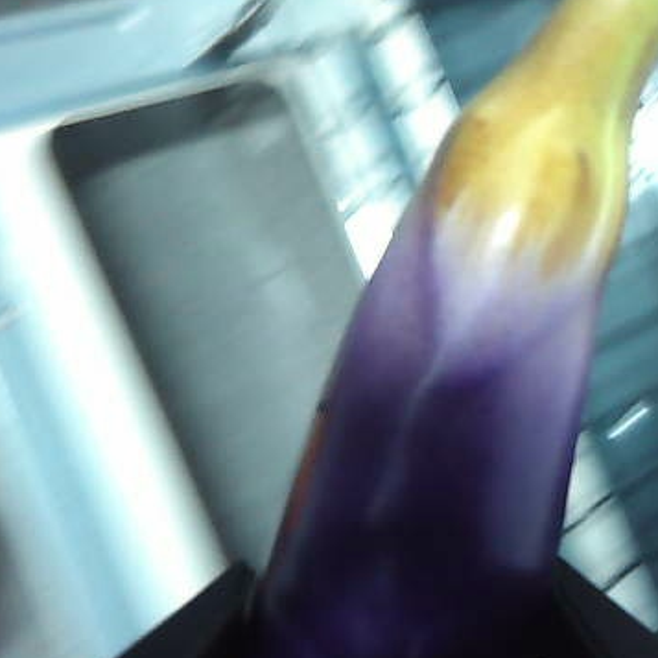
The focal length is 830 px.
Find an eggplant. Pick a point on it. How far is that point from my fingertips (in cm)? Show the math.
Where the fingertips would meet: pixel (395, 586), depth ~ 12.3 cm
Eggplant: pixel (404, 590), depth ~ 8.8 cm
Ahead = object depth - fingertip depth = 8.8 - 12.3 = -3.5 cm
Right of the fingertips ~ 0.1 cm
Down from the fingertips ~ -0.8 cm
Total distance = sqrt(ahead**2 + right**2 + down**2) = sqrt((-3.5)**2 + 0.1**2 + (-0.8)**2) = 3.6 cm
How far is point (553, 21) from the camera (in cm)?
11.1
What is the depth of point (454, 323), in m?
0.09
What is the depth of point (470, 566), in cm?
9.0
